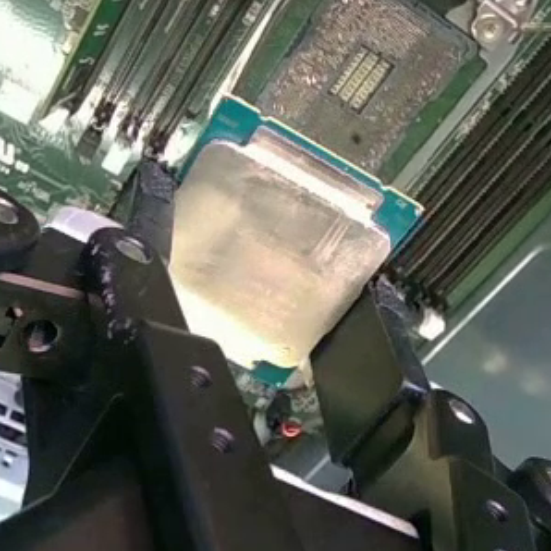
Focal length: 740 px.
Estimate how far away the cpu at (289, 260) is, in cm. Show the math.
Actual size: about 4.2 cm
Opposite edges: (175, 192), (353, 298)
Size in pixels = sqrt((353 - 175)^2 + (298 - 192)^2) = 207 px
Distance from the camera = focal length * actual size / size in pixels = 740 * 4.2 / 207 = 15.0 cm
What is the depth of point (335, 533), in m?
0.085
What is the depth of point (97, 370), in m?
0.097
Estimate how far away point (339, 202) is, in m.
0.138
